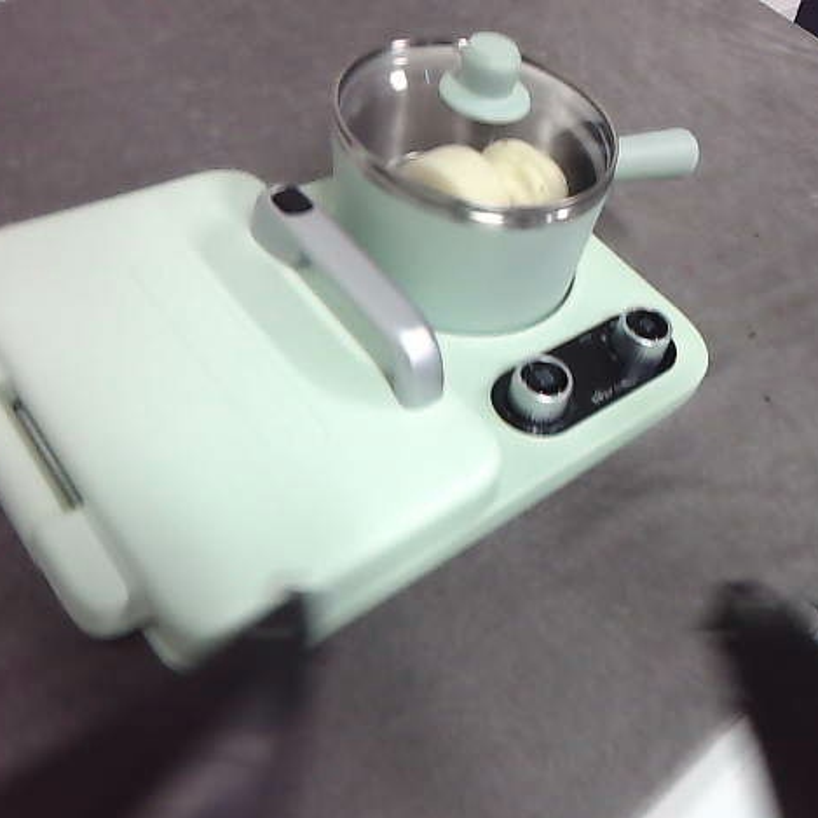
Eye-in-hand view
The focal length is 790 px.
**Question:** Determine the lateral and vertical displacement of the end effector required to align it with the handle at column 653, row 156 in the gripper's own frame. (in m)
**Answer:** right by 0.083 m, then up by 0.051 m

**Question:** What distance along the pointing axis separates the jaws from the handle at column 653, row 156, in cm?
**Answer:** 42.8 cm

